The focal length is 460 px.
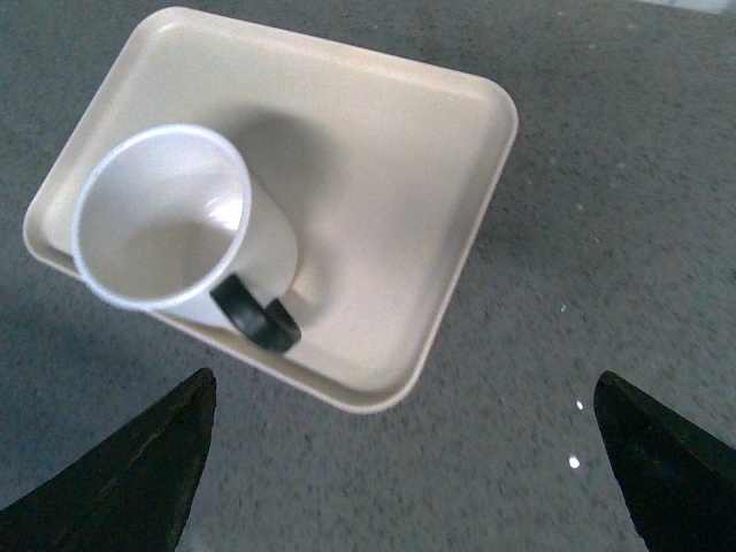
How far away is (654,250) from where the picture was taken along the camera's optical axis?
0.243 meters

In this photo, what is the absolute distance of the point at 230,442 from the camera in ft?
0.850

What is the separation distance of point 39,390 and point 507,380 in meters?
0.290

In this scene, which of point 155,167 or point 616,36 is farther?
point 616,36

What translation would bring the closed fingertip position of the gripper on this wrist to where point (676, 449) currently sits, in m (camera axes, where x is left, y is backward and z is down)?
(-0.044, 0.024, 0.006)

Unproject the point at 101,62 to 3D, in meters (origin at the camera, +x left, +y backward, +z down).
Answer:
(0.207, -0.351, -0.170)

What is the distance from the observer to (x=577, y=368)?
235 millimetres

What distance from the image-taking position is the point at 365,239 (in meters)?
0.273

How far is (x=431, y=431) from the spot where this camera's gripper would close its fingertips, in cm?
15.3

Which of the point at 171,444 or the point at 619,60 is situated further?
the point at 619,60

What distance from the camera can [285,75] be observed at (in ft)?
1.032

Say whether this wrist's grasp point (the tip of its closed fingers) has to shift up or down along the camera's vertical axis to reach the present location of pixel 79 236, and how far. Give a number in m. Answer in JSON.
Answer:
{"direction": "up", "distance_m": 0.043}

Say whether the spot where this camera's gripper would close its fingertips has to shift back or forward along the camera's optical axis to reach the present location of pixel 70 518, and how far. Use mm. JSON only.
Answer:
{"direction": "back", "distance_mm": 41}

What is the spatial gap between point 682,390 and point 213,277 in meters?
0.229

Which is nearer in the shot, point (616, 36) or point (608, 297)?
point (608, 297)

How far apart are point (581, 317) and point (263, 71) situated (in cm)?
26.1

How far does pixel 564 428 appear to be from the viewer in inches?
9.03

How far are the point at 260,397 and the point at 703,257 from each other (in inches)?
9.88

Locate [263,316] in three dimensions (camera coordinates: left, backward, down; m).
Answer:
(0.046, -0.201, 0.016)

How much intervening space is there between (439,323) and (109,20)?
35.5 cm

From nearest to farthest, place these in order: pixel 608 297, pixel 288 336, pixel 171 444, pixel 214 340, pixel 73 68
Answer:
pixel 171 444, pixel 288 336, pixel 608 297, pixel 214 340, pixel 73 68

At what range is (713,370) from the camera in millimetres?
223

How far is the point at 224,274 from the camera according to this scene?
0.641 ft

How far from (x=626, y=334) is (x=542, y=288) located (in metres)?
0.047

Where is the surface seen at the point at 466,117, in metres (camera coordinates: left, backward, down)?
(-0.060, -0.281, -0.101)

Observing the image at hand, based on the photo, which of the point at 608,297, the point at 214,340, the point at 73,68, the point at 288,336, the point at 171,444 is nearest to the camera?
the point at 171,444

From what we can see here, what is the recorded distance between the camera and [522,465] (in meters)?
0.229
